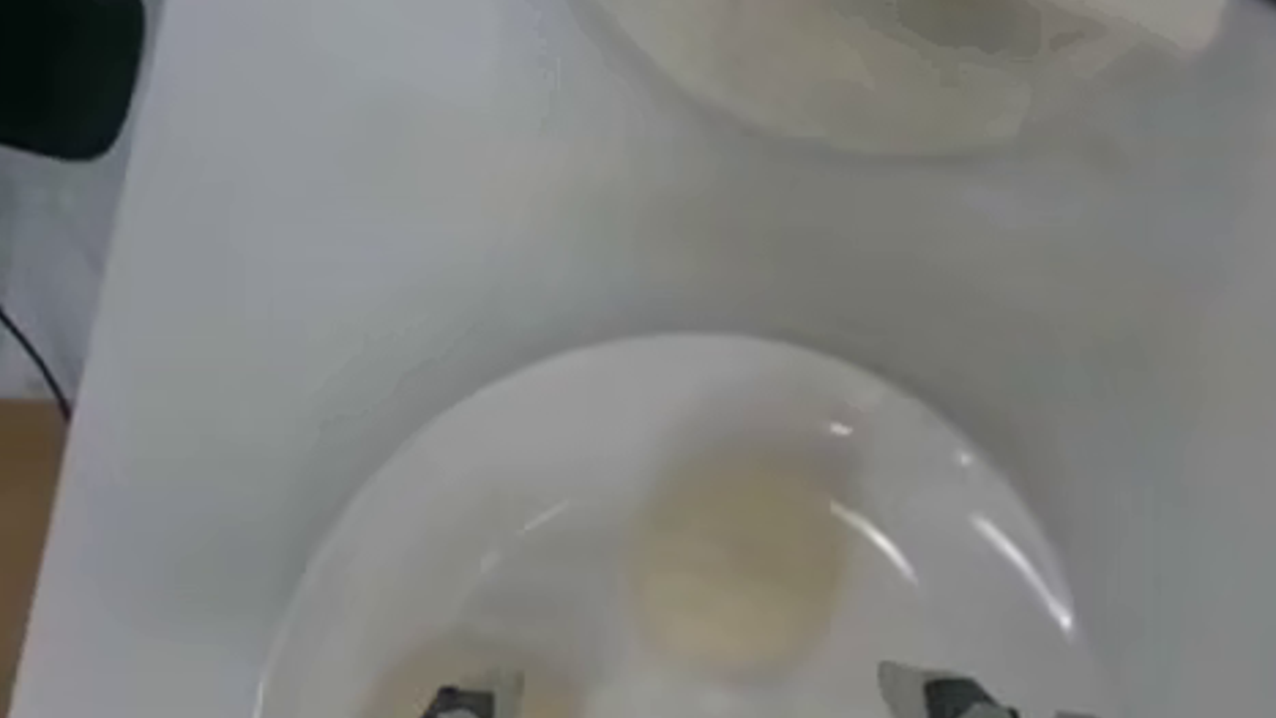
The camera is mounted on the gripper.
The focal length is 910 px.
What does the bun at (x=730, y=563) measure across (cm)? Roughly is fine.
8 cm

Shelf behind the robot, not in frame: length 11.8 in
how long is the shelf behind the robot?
11.8 in

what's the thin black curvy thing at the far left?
looks like a cable

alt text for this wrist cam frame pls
A blurry view from above of pale round items on a glossy dish, with gripper tips at the bottom edge.

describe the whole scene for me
A light-coloured tabletop is seen from above, with a shiny white plate holding two pale, roundish items and the gripper's tips at the bottom edge. Part of another pale round dish or container shows at the top. Past the table's left edge there's a dark object, a thin black cable and a brown patch.

